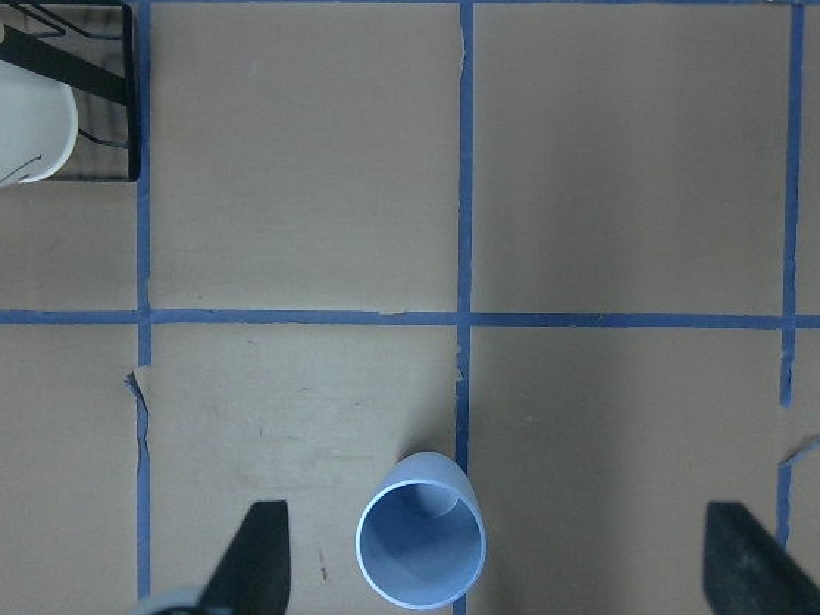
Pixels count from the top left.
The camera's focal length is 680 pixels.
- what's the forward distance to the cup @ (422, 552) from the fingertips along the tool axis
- Roughly 290 millimeters.
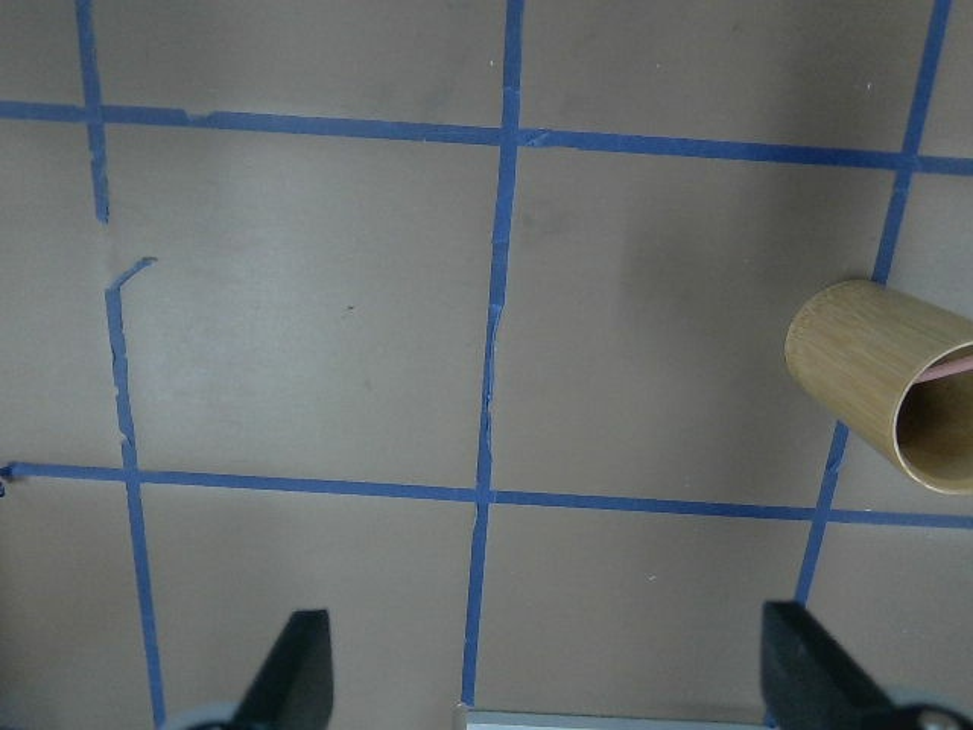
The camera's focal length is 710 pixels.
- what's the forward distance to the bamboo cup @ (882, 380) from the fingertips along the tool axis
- Roughly 189 millimeters.
